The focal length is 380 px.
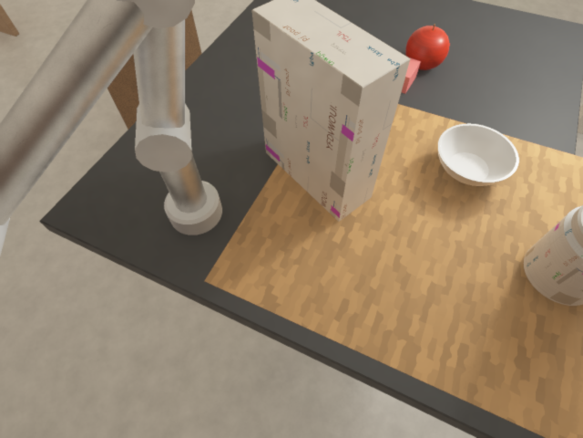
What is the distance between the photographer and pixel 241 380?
125.2 cm

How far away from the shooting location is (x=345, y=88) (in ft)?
1.157

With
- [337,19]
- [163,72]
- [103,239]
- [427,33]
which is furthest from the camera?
[427,33]

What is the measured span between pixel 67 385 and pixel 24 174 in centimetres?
123.4

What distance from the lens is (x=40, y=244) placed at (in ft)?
5.036

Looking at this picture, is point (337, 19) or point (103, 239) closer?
point (337, 19)

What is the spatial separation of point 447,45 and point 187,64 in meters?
1.264

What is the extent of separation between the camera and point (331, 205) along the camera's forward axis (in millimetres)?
513

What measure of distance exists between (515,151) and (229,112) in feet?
1.448

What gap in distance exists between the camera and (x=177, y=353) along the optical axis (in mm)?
1299

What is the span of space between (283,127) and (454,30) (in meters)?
0.498

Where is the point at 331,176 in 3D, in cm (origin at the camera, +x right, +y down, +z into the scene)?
(4.9, -5.2, 46.8)

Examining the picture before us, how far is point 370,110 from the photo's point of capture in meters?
0.372

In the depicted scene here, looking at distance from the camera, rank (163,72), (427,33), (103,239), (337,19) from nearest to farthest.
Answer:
(163,72), (337,19), (103,239), (427,33)

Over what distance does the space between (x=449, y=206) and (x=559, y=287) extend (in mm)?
162

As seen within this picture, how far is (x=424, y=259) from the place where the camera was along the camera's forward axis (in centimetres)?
49.0

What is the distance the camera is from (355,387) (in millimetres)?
1236

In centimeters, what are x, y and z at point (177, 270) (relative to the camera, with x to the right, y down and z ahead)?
(-14.6, 6.6, 48.6)

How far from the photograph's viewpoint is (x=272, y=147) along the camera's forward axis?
559 millimetres

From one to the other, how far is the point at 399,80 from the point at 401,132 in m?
0.252

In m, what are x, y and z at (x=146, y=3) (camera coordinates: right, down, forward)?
(-0.101, -0.149, 0.264)

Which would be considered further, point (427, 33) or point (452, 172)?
point (427, 33)
